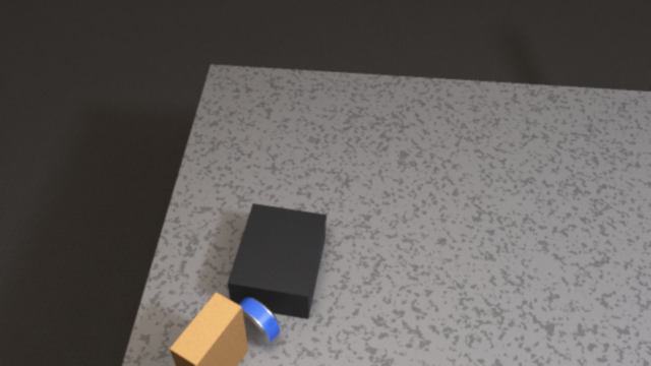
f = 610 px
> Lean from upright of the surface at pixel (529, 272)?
90 deg
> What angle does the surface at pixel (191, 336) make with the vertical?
90 deg
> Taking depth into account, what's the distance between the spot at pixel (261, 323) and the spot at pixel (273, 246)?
6.0 in
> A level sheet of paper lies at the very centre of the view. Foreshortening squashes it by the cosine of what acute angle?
41 deg
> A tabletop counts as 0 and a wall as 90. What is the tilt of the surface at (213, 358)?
90 deg
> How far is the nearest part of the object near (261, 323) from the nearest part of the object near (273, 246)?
0.3 in
